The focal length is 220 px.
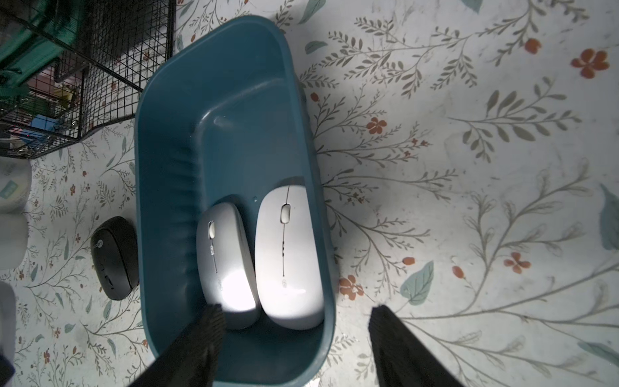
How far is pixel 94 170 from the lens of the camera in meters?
0.338

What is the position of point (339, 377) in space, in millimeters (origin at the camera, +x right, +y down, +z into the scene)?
(23, 139, 186)

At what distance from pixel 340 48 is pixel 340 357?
251 mm

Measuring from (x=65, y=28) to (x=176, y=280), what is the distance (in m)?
0.247

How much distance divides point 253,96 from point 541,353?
28.8 cm

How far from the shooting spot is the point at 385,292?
7.03 inches

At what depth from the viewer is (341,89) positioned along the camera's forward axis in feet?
0.667

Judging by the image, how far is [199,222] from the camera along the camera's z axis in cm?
22.6

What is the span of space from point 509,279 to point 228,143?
10.15 inches

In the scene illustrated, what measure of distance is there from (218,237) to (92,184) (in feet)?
0.967

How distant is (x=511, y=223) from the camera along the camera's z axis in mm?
155

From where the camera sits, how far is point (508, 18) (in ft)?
0.538

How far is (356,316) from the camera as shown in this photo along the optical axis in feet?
0.606

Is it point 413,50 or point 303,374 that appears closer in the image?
point 303,374

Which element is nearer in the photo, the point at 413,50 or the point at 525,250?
the point at 525,250

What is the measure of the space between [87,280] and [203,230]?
0.267m

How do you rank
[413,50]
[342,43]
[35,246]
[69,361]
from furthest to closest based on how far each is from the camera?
1. [35,246]
2. [69,361]
3. [342,43]
4. [413,50]

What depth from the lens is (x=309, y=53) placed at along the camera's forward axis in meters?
0.218

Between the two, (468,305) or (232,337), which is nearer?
(468,305)

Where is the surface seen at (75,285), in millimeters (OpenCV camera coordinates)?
(-367, 135, 332)

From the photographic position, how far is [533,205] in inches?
5.98

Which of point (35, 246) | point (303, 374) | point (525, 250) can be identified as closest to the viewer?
point (303, 374)

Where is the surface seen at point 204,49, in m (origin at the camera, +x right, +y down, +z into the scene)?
(-0.092, -0.116, 0.186)
